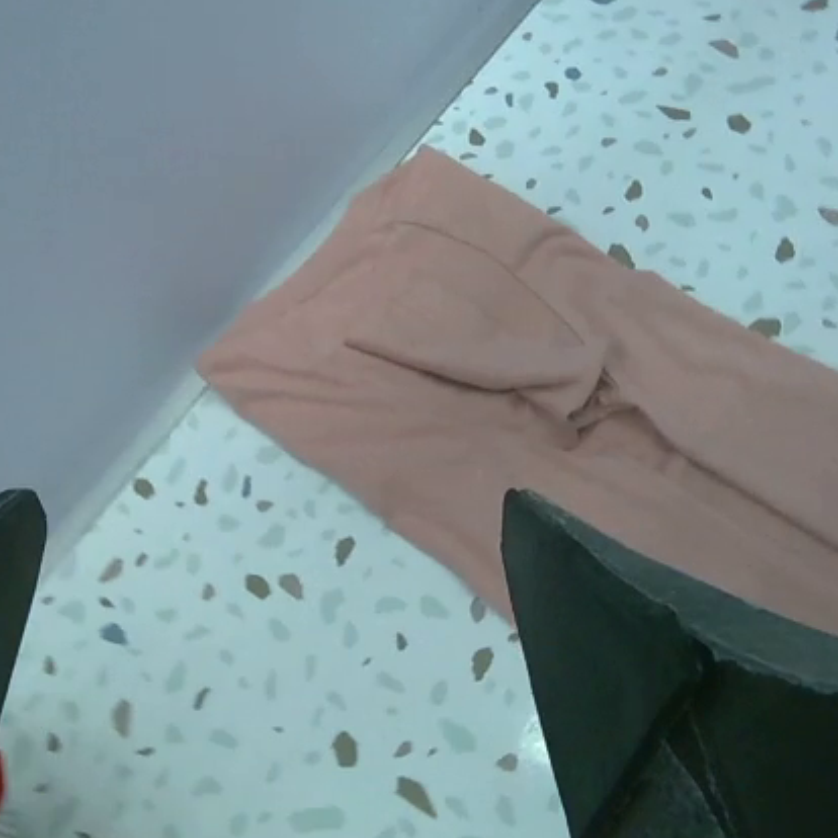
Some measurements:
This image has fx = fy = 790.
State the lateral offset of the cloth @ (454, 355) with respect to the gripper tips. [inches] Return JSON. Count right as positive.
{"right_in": 4.1}

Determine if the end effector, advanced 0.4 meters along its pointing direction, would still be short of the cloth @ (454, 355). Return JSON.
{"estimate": false}

